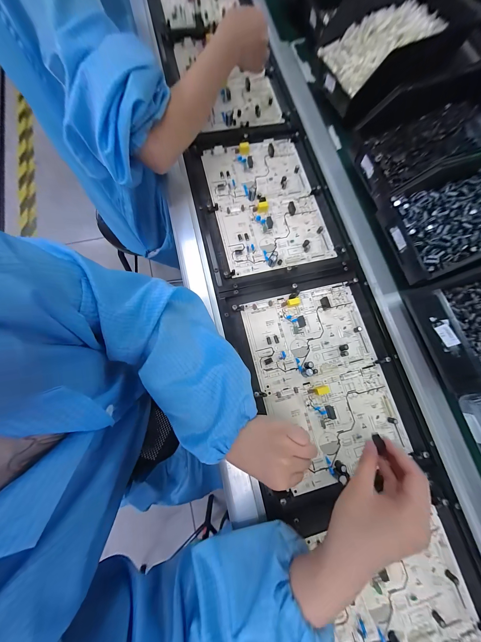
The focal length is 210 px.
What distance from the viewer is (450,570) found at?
0.29 m

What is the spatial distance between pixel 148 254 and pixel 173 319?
424 millimetres

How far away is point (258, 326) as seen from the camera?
1.180 feet

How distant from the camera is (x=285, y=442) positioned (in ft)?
0.82

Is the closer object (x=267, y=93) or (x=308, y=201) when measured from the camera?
(x=308, y=201)

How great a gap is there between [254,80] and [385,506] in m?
0.78

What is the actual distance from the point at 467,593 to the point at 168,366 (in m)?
0.49

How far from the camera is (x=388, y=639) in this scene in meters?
0.26

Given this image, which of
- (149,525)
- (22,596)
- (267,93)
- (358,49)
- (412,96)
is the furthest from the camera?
(149,525)

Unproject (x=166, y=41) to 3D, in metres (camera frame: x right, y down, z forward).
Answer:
(-0.175, -0.660, 0.509)

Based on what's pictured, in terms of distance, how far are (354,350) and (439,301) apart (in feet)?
0.44

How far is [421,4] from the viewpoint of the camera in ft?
1.29

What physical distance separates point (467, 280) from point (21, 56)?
0.70m

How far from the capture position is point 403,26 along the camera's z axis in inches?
15.26

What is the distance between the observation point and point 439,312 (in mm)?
312

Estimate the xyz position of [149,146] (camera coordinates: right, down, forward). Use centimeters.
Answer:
(-13.9, -26.6, 32.8)

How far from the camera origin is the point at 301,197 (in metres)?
0.43

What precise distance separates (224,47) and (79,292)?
0.42 m

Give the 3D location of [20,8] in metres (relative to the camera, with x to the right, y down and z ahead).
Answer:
(-0.248, -0.352, 0.242)

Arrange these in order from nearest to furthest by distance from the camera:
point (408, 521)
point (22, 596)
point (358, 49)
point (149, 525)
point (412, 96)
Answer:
point (22, 596), point (408, 521), point (412, 96), point (358, 49), point (149, 525)

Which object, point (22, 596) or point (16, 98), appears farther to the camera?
point (16, 98)

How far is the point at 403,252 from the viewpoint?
0.34 m
